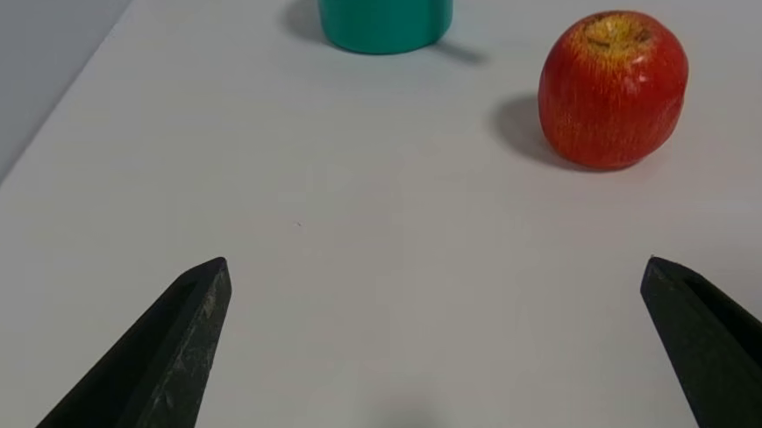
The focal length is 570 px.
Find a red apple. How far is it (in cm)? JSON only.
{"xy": [614, 71], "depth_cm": 28.2}
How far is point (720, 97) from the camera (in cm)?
36.6
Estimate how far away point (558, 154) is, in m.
0.336
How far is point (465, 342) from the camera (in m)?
0.258
